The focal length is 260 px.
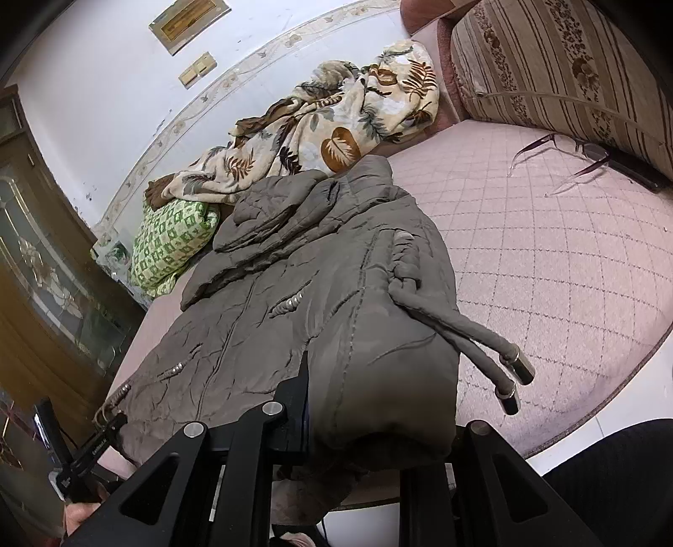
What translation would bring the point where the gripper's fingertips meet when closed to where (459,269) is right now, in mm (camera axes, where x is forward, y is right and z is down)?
(97, 120, -57)

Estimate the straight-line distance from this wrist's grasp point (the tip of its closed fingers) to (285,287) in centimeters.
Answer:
21.0

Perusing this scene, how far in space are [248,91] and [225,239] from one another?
746 mm

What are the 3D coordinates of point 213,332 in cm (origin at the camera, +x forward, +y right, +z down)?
(34.0, -17.0, 6.0)

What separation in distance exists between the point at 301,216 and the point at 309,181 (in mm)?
95

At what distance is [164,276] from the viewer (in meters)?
0.851

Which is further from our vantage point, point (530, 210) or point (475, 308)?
point (530, 210)

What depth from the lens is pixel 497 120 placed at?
0.460 metres

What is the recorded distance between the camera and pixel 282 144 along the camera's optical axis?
664 mm

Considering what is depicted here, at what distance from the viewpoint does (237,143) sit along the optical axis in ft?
2.542

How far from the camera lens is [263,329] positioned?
283mm

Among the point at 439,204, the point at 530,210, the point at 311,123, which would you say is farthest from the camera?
the point at 311,123

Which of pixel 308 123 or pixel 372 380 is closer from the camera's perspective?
pixel 372 380

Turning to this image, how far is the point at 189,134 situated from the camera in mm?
835

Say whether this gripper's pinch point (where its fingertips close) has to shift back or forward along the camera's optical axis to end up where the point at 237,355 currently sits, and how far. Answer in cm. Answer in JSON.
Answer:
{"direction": "forward", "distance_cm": 14.2}

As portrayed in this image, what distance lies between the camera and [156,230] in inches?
29.47

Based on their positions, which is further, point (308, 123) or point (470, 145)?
point (308, 123)

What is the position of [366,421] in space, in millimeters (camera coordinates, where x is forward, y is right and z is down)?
(64, 9, 36)

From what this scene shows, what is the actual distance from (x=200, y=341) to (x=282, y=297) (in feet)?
0.504

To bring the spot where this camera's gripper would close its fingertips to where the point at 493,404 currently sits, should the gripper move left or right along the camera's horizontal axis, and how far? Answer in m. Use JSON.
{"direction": "right", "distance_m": 0.105}

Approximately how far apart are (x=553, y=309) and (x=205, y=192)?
2.800 feet

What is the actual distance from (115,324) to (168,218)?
777 mm

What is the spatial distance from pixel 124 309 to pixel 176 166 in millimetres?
805

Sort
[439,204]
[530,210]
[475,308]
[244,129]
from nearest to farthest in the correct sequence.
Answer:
[475,308] < [530,210] < [439,204] < [244,129]

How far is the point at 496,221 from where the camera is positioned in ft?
0.771

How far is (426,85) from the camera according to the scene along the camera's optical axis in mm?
509

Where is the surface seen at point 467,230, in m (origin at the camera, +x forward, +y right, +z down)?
(0.254, 0.151, -0.066)
